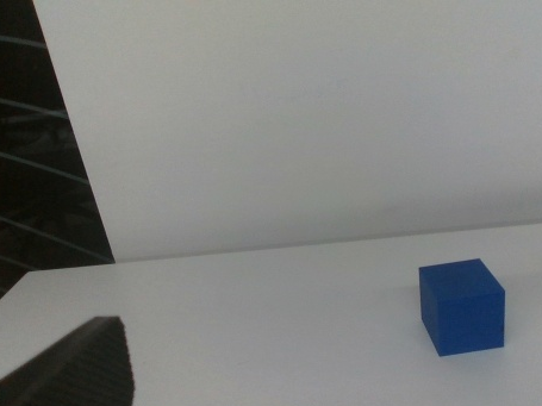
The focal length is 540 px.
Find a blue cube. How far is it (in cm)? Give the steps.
Position in the image: (462, 292)
Edge pixels: (456, 262), (470, 351)
Size in pixels = √((470 - 456)² + (351 - 262)²) = 90 px
Physical size ≈ 6.9 cm
Depth = focal length × physical size / size in pixels = 540 × 6.9 / 90 = 41.4 cm
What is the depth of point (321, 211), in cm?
61.4
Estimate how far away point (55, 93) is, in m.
0.559
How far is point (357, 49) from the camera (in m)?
0.546
